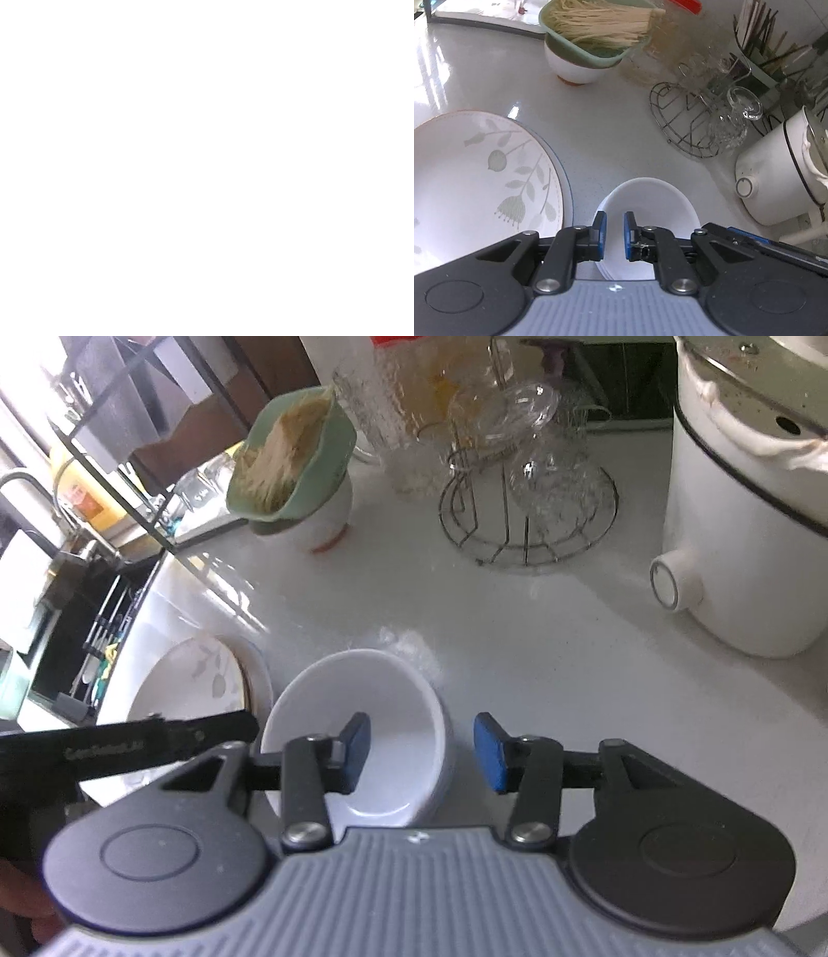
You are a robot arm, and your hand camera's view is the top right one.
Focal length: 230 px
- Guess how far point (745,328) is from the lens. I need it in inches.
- 1.5 inches
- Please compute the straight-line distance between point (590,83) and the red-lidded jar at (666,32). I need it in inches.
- 6.2 inches
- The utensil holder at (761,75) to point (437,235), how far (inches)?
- 24.1 inches
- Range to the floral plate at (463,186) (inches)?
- 7.8 inches
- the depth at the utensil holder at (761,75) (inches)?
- 16.1 inches
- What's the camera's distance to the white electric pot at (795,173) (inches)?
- 11.0 inches
